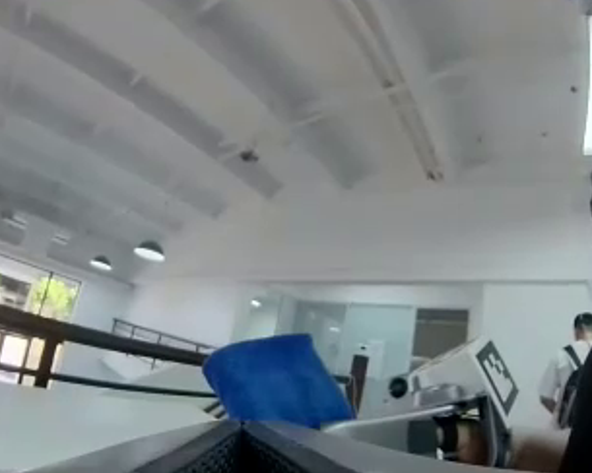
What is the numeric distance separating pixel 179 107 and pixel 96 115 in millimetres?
1315

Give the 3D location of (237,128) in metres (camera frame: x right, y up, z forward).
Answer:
(-0.762, 1.505, 3.961)

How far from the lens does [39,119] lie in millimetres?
3346

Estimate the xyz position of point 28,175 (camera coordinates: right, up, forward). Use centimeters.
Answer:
(-508.2, 141.3, 429.7)

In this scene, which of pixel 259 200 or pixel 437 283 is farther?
pixel 259 200

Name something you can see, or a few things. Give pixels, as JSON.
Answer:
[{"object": "blue cloth", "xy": [276, 377]}]

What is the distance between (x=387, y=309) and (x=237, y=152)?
12.369 ft

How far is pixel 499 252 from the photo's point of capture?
9.984ft

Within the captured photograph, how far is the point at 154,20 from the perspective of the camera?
2446 millimetres

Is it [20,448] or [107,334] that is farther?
[107,334]

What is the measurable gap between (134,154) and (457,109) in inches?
179.04

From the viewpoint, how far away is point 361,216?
4.130 metres

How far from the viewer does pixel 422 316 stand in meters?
5.023

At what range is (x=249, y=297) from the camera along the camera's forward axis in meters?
5.440

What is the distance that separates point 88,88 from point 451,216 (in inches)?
192.48

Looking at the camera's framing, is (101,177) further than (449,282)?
Yes

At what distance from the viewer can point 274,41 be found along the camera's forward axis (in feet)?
8.671

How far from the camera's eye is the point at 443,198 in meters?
3.653
